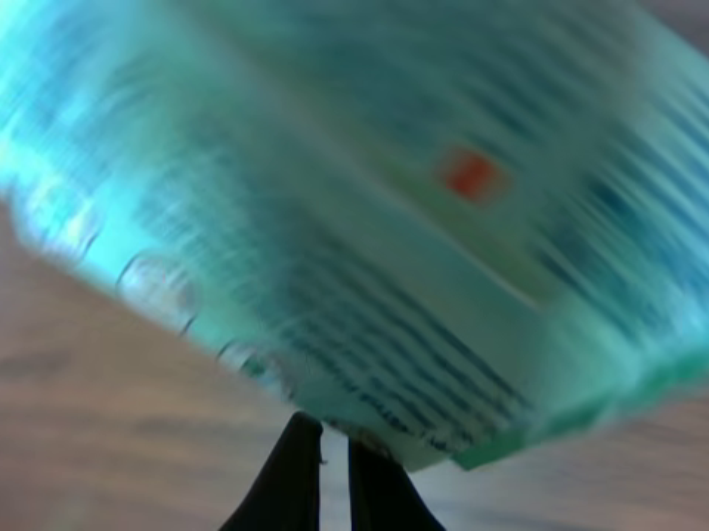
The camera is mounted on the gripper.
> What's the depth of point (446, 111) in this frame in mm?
around 71 millimeters
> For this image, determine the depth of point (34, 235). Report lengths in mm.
around 103 millimeters
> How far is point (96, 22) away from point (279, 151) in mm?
around 37 millimeters
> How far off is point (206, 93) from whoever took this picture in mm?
around 77 millimeters
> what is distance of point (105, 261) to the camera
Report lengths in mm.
around 99 millimeters
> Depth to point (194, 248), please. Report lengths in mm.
around 90 millimeters
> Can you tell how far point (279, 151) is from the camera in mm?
around 78 millimeters
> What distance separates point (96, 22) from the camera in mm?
around 77 millimeters
